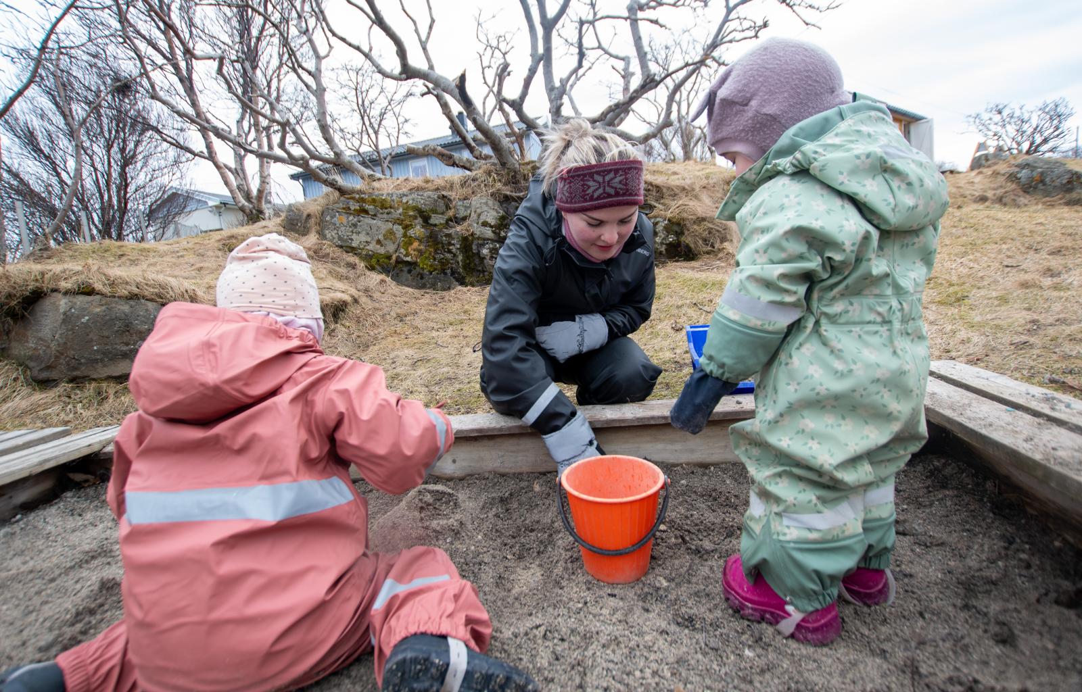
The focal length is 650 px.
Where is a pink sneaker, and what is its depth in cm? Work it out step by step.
Location: (777, 608)
Edges: (722, 578), (836, 638)
Apparent span = √((836 - 722)² + (638 - 578)²) = 129 px
Actual span ≈ 19.0 cm
Distance from the camera = focal length · actual span / apparent span = 650 · 19.0 / 129 = 95.7 cm
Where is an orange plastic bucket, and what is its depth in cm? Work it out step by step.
Location: (614, 513)
Edges: (609, 455), (619, 583)
Apparent span = √((619 - 609)² + (583 - 455)²) = 128 px
Actual span ≈ 21.2 cm
Distance from the camera = focal length · actual span / apparent span = 650 · 21.2 / 128 = 107.7 cm
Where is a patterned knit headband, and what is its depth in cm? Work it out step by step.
Location: (600, 186)
Edges: (556, 194), (642, 178)
Apparent span = √((642 - 556)² + (194 - 178)²) = 87 px
Actual span ≈ 16.6 cm
Distance from the camera = focal length · actual span / apparent span = 650 · 16.6 / 87 = 124.0 cm
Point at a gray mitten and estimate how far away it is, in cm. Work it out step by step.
Location: (573, 336)
Edges: (538, 343), (607, 328)
Apparent span = √((607 - 538)² + (343 - 328)²) = 71 px
Actual span ≈ 16.9 cm
Distance from the camera = focal length · actual span / apparent span = 650 · 16.9 / 71 = 154.7 cm
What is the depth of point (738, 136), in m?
1.021
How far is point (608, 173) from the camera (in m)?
1.225
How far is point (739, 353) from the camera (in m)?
0.916
